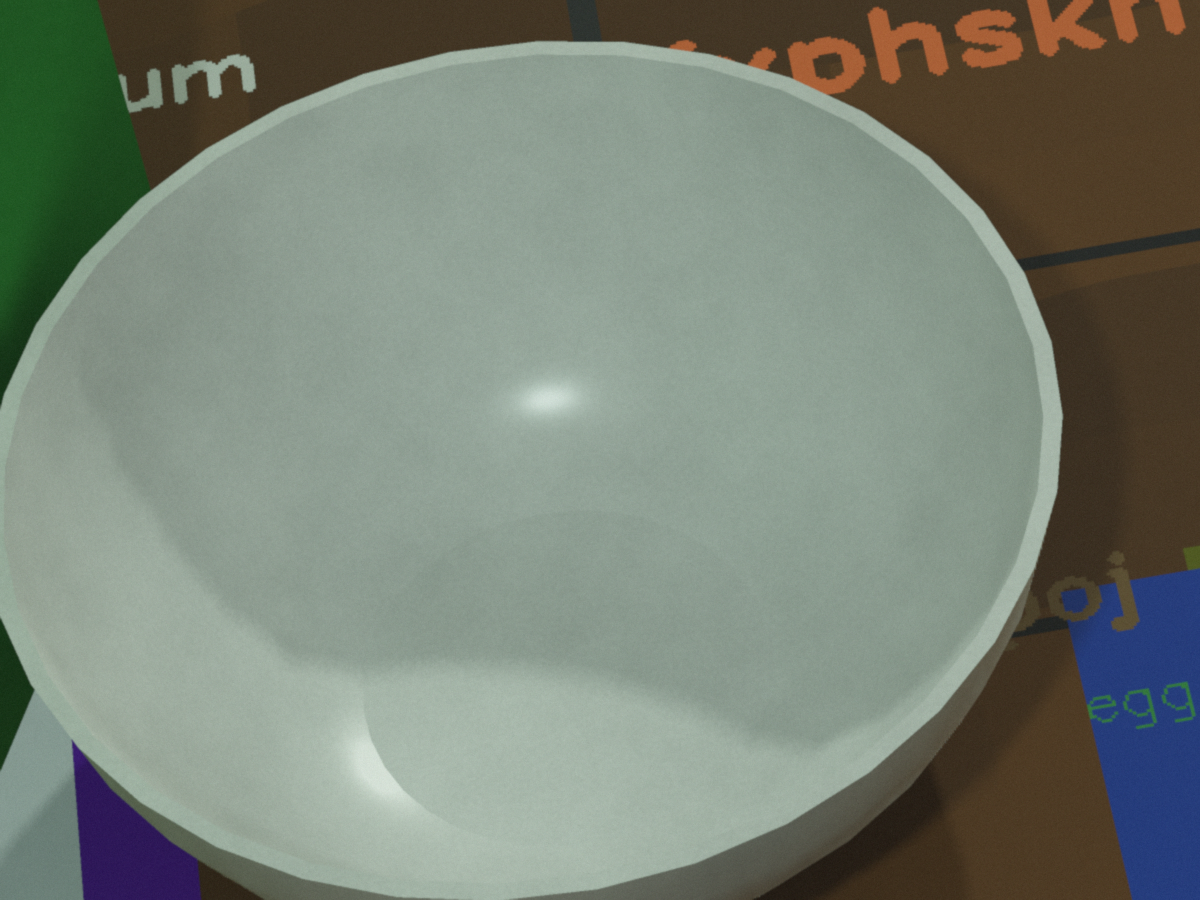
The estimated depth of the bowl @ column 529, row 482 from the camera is 0.860 m.
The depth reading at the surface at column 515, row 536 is 0.856 m.
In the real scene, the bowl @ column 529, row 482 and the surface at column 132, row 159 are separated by 0.089 m, point to point.
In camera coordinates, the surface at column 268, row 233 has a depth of 0.844 m.
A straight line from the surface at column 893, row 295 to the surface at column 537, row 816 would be 0.106 m long.
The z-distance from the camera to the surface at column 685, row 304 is 0.855 m.
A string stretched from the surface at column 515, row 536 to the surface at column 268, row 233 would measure 0.068 m.
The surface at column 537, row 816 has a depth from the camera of 0.819 m.
